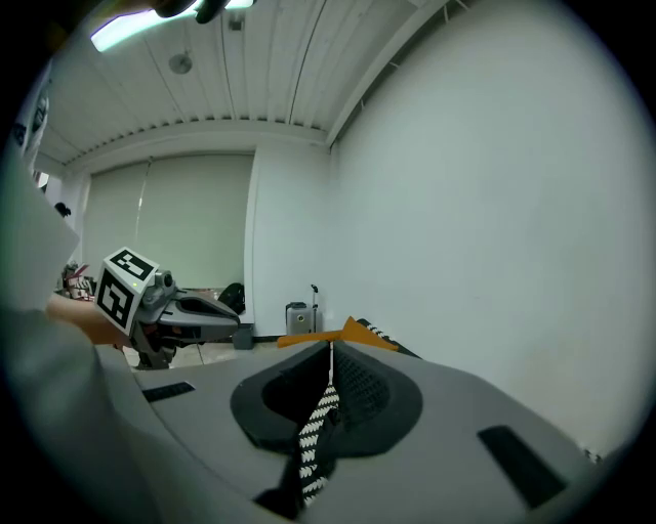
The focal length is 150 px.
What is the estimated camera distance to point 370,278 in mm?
1263

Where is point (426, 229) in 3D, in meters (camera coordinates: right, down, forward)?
(0.551, -0.180, 0.783)

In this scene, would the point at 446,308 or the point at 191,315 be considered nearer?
the point at 191,315

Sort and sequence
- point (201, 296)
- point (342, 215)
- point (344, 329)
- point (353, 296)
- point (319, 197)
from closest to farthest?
point (201, 296)
point (344, 329)
point (353, 296)
point (342, 215)
point (319, 197)

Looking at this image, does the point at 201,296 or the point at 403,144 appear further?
the point at 403,144

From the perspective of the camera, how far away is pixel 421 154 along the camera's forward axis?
774 millimetres

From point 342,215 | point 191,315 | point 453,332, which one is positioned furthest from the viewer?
point 342,215

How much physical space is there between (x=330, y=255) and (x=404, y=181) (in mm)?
1341

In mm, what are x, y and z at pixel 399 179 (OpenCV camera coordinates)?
(503, -590, 983)

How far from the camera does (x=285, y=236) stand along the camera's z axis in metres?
2.068

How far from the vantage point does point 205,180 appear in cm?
185.2

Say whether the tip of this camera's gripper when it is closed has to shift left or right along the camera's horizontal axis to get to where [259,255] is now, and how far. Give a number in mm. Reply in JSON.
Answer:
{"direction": "left", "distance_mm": 920}

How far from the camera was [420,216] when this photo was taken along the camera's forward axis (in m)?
0.824

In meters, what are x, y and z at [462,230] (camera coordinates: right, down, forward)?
(0.618, -0.143, 0.581)

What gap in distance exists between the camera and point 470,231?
543mm

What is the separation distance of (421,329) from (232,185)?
280.3 centimetres

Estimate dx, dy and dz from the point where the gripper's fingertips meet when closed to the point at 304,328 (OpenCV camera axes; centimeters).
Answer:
(-31.4, 83.4, 185.6)

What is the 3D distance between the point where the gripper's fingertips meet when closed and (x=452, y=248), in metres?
0.807

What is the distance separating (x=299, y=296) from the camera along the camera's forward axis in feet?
7.029

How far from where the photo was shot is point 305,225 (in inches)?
84.41

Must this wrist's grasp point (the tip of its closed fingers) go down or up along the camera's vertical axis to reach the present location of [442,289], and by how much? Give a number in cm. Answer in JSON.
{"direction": "down", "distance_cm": 8.5}

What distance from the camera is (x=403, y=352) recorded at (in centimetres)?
79.1

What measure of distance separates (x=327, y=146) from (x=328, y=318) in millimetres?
2639

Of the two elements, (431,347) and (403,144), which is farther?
(403,144)

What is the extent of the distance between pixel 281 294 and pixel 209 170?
2.240 m

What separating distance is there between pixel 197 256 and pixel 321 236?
1886mm

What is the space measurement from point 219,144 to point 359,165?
220.8 centimetres
